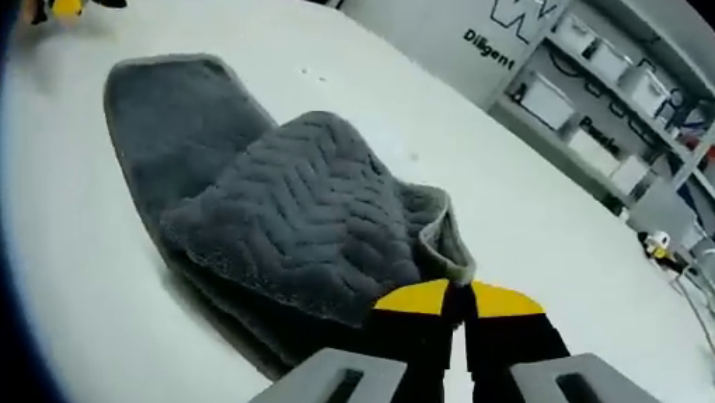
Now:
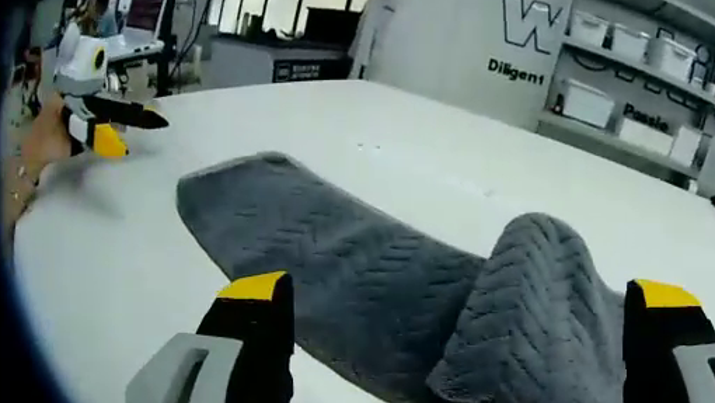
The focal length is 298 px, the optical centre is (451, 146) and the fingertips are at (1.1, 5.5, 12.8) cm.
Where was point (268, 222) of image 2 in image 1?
[180, 126]
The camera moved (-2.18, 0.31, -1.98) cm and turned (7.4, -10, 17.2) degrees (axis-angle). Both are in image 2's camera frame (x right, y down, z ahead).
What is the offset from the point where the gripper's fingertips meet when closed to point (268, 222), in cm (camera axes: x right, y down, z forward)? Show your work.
In image 1: (180, 126)
Lens distortion: too large to triangulate
Estimated depth ~ 22.7 cm
Right of the camera ~ -16.7 cm
Down from the camera ~ 6.9 cm
Offset = (right, down, depth) - fingertips = (-16.7, 6.9, 22.7) - (1.1, 5.5, 12.8) = (-17.8, 1.4, 9.9) cm
Is that point where the fingertips would close? no
